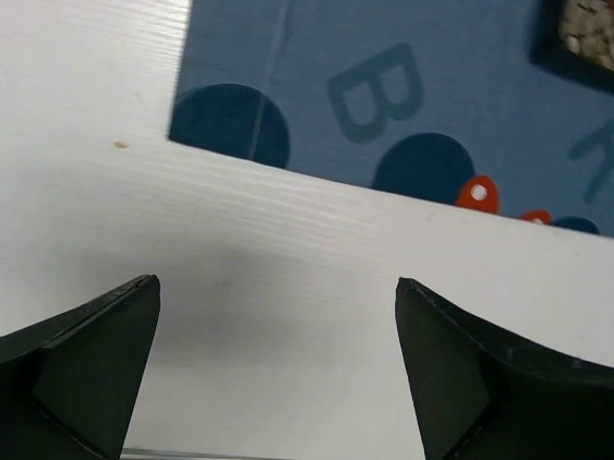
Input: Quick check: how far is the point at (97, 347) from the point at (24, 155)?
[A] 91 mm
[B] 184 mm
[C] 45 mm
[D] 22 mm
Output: B
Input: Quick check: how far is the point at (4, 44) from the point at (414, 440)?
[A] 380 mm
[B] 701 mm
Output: A
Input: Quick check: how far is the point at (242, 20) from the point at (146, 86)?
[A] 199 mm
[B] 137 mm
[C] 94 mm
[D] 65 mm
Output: D
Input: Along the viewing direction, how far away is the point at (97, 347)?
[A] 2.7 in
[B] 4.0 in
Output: B
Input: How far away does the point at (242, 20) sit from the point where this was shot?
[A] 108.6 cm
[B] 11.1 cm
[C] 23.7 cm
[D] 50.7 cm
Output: C
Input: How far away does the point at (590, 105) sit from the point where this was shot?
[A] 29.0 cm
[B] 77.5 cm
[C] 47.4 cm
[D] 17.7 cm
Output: A
